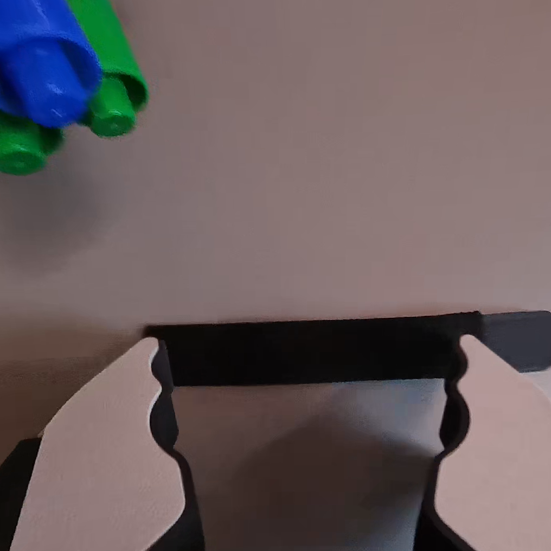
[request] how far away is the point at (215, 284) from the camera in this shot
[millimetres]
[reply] 159
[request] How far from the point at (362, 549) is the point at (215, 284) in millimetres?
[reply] 103
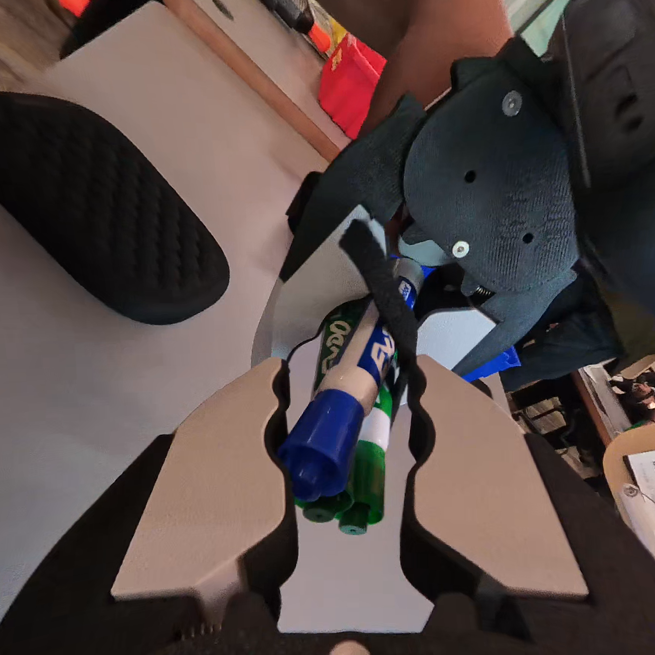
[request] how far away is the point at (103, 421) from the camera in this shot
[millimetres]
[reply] 234
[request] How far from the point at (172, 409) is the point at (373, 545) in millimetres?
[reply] 196
